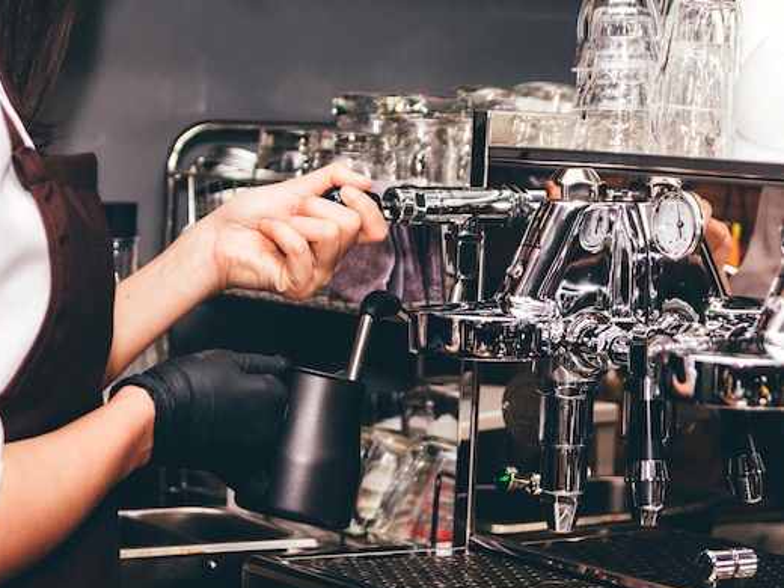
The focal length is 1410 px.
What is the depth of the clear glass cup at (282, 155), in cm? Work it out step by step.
Endpoints: (256, 154), (310, 154)
Physical span ~ 7.9 cm
Span in the image = 310 - 256 = 54 px
Depth = focal length * physical span / span in the image = 1410 * 7.9 / 54 = 206.3 cm
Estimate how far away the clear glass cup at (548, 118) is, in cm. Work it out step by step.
Endpoints: (543, 81), (543, 146)
Physical span ~ 6.9 cm
Span in the image = 146 - 81 = 65 px
Depth = focal length * physical span / span in the image = 1410 * 6.9 / 65 = 149.7 cm
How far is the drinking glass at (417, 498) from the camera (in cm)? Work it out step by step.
Endpoints: (420, 439), (420, 545)
Physical span ~ 14.2 cm
Span in the image = 545 - 439 = 106 px
Depth = focal length * physical span / span in the image = 1410 * 14.2 / 106 = 188.9 cm
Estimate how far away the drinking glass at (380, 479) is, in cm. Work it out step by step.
Endpoints: (376, 426), (362, 533)
Physical span ~ 14.8 cm
Span in the image = sqrt((376 - 362)**2 + (533 - 426)**2) = 108 px
Depth = focal length * physical span / span in the image = 1410 * 14.8 / 108 = 193.2 cm
